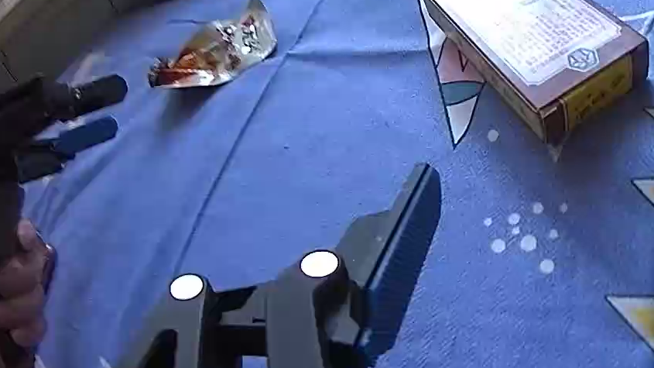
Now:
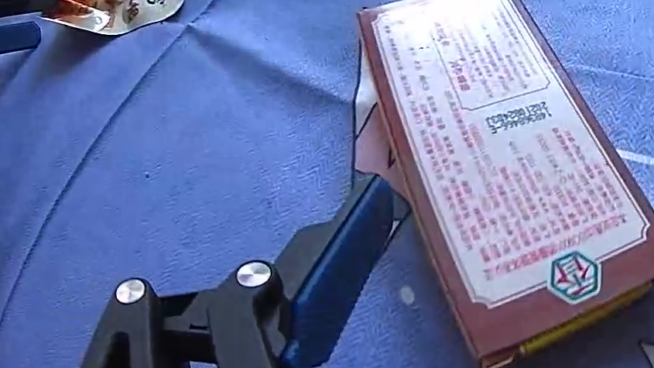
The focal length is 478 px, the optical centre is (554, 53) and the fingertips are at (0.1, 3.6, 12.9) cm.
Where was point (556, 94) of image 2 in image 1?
out of view
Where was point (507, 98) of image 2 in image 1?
out of view
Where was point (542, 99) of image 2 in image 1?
out of view
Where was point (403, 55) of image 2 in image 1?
out of view
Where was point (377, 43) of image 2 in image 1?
out of view
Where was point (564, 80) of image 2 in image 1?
out of view
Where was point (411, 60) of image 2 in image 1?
out of view
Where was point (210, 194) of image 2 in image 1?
[339, 139]
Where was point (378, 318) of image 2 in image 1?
[478, 160]
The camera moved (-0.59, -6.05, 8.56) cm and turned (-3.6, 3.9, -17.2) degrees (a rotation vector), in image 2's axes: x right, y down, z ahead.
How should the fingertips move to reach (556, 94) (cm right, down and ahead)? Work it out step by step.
Same point in image 1: out of view, so can't triangulate
Depth by eye ≈ 13.9 cm
Right of the camera = (x − centre x) × depth / focal length = (556 − 554) × 13.9 / 478 = 0.1 cm
Down from the camera = (y − centre y) × depth / focal length = (94 − 53) × 13.9 / 478 = 1.2 cm
Offset = (right, down, depth) − fingertips = (0.1, 1.2, 13.9) − (0.1, 3.6, 12.9) = (0.0, -2.4, 1.0) cm
Would the fingertips close on that exact spot? no
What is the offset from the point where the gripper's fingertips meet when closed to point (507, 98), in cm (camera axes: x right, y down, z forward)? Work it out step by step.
Same point in image 1: out of view, so can't triangulate
Depth by eye ≈ 13.6 cm
Right of the camera = (x − centre x) × depth / focal length = (507 − 554) × 13.6 / 478 = -1.3 cm
Down from the camera = (y − centre y) × depth / focal length = (98 − 53) × 13.6 / 478 = 1.3 cm
Offset = (right, down, depth) − fingertips = (-1.3, 1.3, 13.6) − (0.1, 3.6, 12.9) = (-1.4, -2.3, 0.7) cm
Would the fingertips close on that exact spot? no
